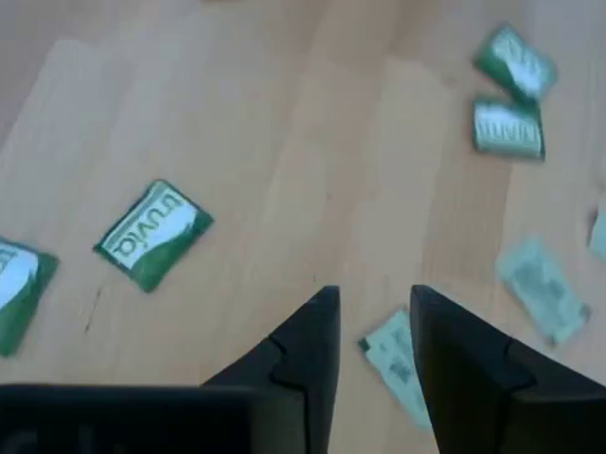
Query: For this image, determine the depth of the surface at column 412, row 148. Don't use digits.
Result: two hundred forty-nine millimetres
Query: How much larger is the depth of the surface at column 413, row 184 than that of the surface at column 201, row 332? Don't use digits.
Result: thirty-two millimetres
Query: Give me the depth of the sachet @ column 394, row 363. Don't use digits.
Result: two hundred eighteen millimetres
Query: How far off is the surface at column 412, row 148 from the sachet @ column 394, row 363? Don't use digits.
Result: one hundred twenty-eight millimetres
